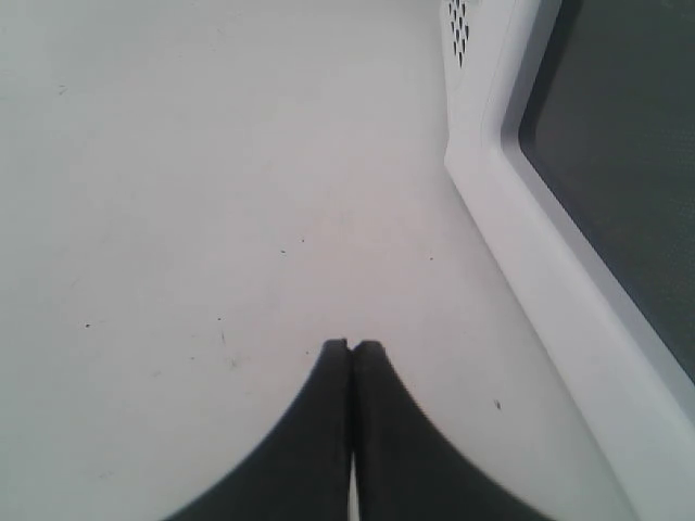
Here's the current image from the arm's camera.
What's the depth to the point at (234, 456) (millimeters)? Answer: 234 millimeters.
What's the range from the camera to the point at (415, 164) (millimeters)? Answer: 407 millimeters.
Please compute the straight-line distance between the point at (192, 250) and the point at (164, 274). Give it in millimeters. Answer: 23 millimeters.
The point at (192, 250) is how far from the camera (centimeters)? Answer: 32.2 centimeters.
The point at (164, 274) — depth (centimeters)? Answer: 30.6 centimeters.
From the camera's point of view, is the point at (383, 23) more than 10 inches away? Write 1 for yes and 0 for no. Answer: 1
